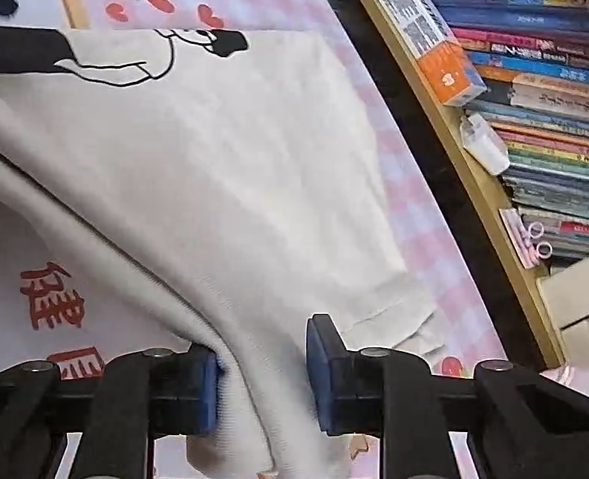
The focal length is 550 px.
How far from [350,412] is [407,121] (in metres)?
0.539

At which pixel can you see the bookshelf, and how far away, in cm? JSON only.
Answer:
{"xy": [564, 58], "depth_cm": 49.4}

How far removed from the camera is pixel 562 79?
50.5 centimetres

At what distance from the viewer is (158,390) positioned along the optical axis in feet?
0.293

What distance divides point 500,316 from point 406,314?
23.5cm

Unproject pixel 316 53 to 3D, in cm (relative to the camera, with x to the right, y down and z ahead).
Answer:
(1.7, -13.8, 39.5)

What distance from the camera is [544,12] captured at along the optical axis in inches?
19.97

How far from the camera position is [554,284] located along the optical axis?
0.495 m

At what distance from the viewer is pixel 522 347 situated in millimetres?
514

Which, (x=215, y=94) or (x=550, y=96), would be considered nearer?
(x=215, y=94)

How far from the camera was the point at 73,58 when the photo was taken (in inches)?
9.60

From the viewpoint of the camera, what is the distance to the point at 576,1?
485mm

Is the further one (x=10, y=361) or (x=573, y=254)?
(x=573, y=254)

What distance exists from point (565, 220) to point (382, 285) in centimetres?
29.0

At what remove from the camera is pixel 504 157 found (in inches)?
20.78

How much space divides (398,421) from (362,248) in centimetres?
27.3

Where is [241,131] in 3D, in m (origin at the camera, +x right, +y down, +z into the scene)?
(-0.030, -0.061, 0.310)

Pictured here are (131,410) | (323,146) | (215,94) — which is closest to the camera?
(131,410)

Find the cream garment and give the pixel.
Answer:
(171,146)
